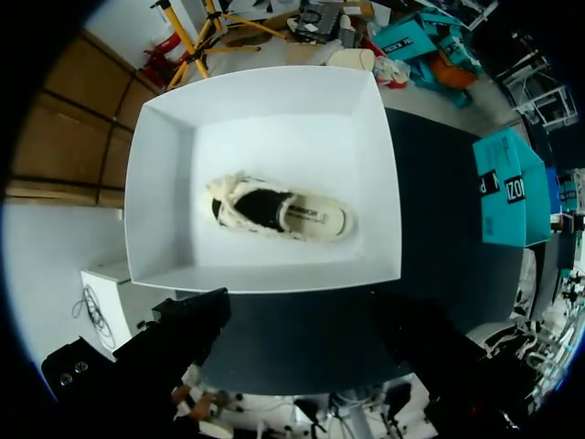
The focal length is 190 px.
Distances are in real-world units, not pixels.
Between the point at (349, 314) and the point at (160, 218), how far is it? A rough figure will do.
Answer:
approximately 41cm
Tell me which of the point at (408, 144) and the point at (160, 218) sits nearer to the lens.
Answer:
the point at (160, 218)
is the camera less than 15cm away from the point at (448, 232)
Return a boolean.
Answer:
false
